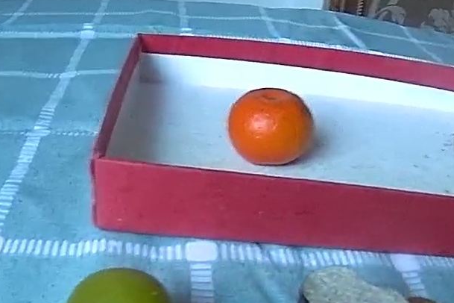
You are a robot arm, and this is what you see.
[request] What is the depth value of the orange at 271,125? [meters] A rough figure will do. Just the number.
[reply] 0.27
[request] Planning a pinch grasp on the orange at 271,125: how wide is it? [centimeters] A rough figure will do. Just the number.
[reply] 4
